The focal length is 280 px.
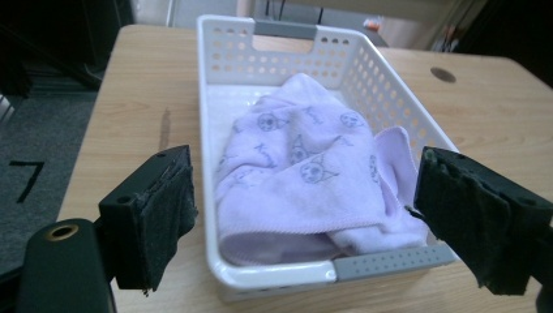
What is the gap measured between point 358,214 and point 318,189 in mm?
30

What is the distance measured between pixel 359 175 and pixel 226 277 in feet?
0.381

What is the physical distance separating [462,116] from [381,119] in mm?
205

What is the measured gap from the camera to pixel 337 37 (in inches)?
14.04

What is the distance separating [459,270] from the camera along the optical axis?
25.8cm

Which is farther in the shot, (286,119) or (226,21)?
(226,21)

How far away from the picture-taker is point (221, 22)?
0.315 metres

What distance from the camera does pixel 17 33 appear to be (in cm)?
98.0

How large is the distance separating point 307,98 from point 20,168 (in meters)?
1.028

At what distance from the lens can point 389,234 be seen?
0.194m

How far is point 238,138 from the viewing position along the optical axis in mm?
270

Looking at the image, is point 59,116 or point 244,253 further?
point 59,116

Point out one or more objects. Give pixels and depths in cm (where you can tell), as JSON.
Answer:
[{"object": "white basket", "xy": [215, 137]}, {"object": "bunched towel", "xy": [307, 176], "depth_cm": 20.5}]

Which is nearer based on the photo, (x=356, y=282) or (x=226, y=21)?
(x=356, y=282)

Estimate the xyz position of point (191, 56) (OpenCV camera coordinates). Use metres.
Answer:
(-0.122, -0.142, 0.401)

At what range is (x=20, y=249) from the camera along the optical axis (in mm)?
746

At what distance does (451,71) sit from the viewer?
551 millimetres

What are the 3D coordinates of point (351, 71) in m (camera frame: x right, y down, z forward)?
(0.102, -0.117, 0.384)
